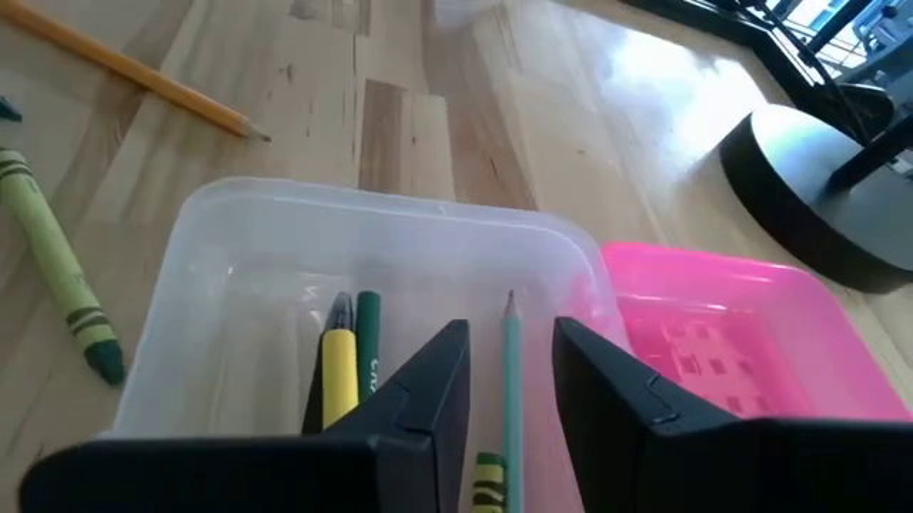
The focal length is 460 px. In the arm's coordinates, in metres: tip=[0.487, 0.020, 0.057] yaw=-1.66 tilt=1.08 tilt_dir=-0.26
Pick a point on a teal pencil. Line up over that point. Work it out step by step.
Teal pencil: at (511, 439)
Where the gripper would land: (447, 420)
Error right in the image ≈ 0.018 m
Error up in the image ≈ -0.007 m
Image right, in the arm's axes = (cos(yaw), sin(yaw)) = (cos(-1.66), sin(-1.66)) = (-0.089, -0.996)
Image up, in the arm's axes = (-sin(yaw), cos(yaw)) = (0.996, -0.089)
Move = error right · image right + error up · image up = 0.018 · (-0.089, -0.996) + (-0.007) · (0.996, -0.089) = (-0.009, -0.017) m
Goal = tip + move = (0.487, 0.020) + (-0.009, -0.017) = (0.478, 0.003) m
Length of the move = √((-0.009)² + (-0.017)²) = 0.019 m
Lined up before moving (within 0.02 m)? 0.019 < 0.02, so yes
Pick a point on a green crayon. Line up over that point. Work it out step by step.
Green crayon: at (23, 200)
Where the gripper would land: (447, 420)
Error right in the image ≈ -0.140 m
Error up in the image ≈ 0.047 m
Image right, in the arm's axes = (cos(yaw), sin(yaw)) = (cos(-1.66), sin(-1.66)) = (-0.089, -0.996)
Image up, in the arm's axes = (-sin(yaw), cos(yaw)) = (0.996, -0.089)
Move = error right · image right + error up · image up = -0.140 · (-0.089, -0.996) + 0.047 · (0.996, -0.089) = (0.059, 0.135) m
Goal = tip + move = (0.487, 0.020) + (0.059, 0.135) = (0.546, 0.155) m
Length of the move = √(0.059² + 0.135²) = 0.147 m
Lined up before moving (within 0.02 m)? 0.147 ≥ 0.02, so no
